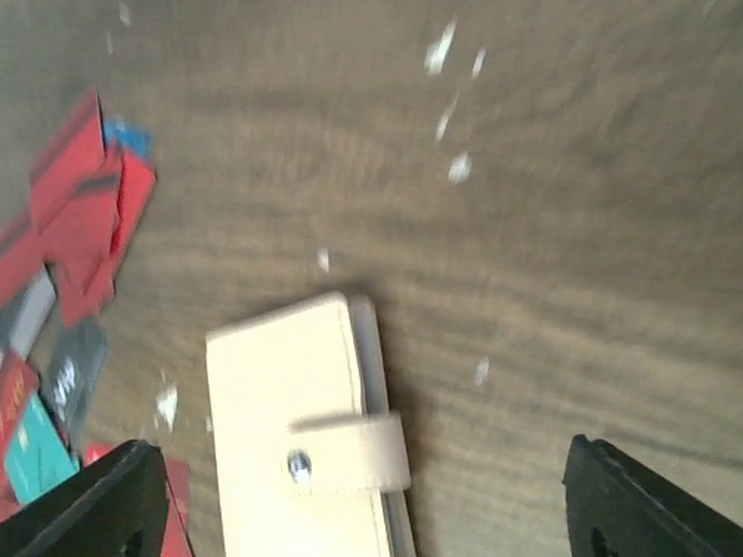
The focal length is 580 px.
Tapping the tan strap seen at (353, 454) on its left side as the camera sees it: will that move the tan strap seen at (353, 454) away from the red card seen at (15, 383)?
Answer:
Yes
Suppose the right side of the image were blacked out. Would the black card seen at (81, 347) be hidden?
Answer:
No
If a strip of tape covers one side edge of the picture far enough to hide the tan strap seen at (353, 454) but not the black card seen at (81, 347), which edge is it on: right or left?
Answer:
Right
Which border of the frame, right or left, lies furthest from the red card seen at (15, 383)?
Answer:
Right
